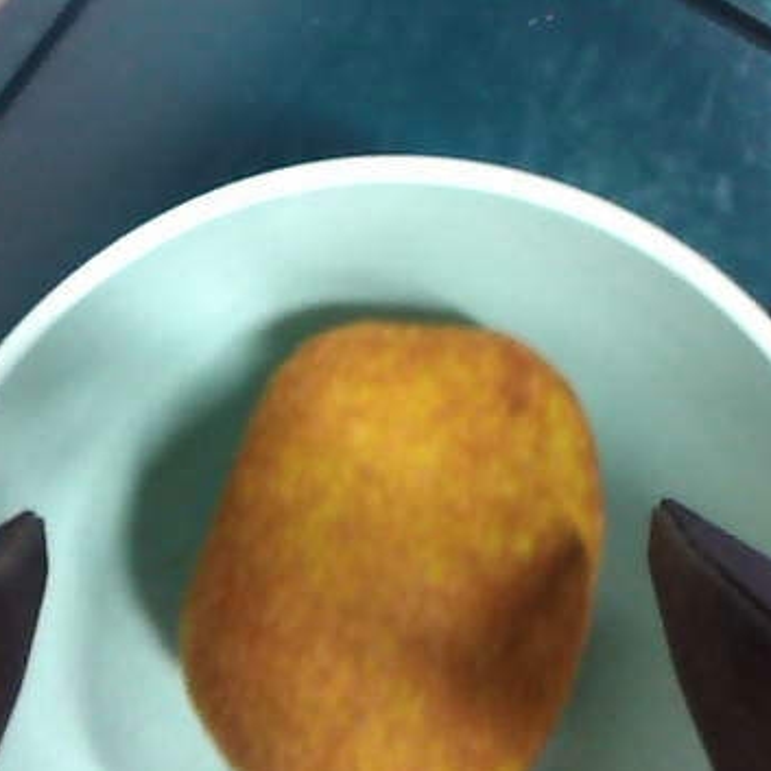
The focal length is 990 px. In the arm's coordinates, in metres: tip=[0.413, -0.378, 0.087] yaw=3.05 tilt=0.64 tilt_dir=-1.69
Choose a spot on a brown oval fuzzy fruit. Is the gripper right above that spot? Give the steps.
Brown oval fuzzy fruit: pixel (396, 564)
Where the gripper would land: (360, 535)
Gap right in the image: about 0.004 m
Gap up in the image: about -0.004 m
Image right, in the arm's axes = (cos(yaw), sin(yaw)) = (cos(3.05), sin(3.05)) = (-0.996, 0.091)
Image up, in the arm's axes = (-sin(yaw), cos(yaw)) = (-0.091, -0.996)
Move = gap right * image right + gap up * image up = 0.004 * (-0.996, 0.091) + (-0.004) * (-0.091, -0.996) = (-0.004, 0.004) m
Goal = tip + move = (0.413, -0.378) + (-0.004, 0.004) = (0.409, -0.374) m
Distance to move = sqrt((-0.004)^2 + 0.004^2) = 0.006 m
Lined up (within 0.02 m)? 0.006 < 0.02, so yes
